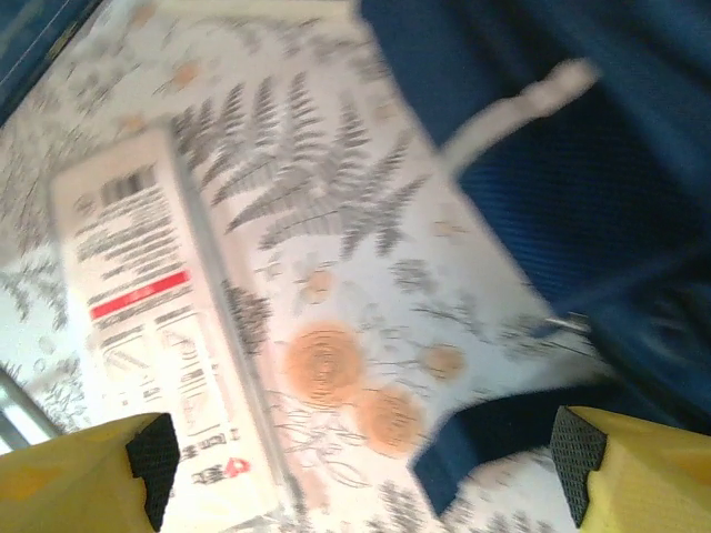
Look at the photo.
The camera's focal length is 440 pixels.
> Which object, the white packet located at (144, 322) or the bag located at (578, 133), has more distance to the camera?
the white packet
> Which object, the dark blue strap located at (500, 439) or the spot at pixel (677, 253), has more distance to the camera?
the dark blue strap located at (500, 439)
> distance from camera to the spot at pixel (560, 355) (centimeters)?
around 20 cm
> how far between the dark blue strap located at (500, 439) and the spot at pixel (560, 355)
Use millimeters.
around 53 mm
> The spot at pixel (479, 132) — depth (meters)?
around 0.16 m
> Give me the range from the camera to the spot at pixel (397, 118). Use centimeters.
around 24 cm
